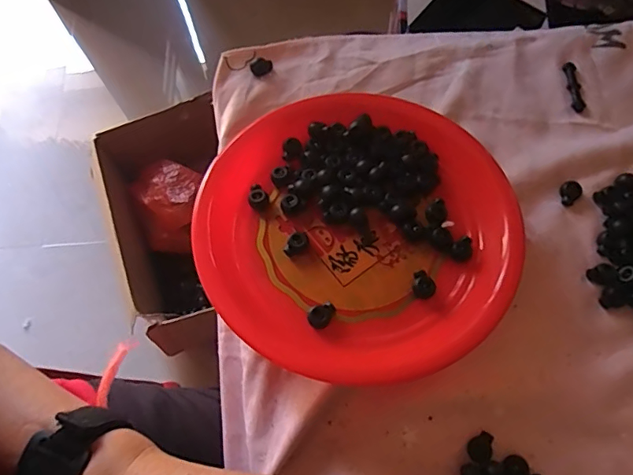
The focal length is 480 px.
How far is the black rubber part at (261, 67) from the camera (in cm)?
49.1
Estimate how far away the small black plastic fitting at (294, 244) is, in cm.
39.6
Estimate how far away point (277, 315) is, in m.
0.382
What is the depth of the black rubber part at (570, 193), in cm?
44.2
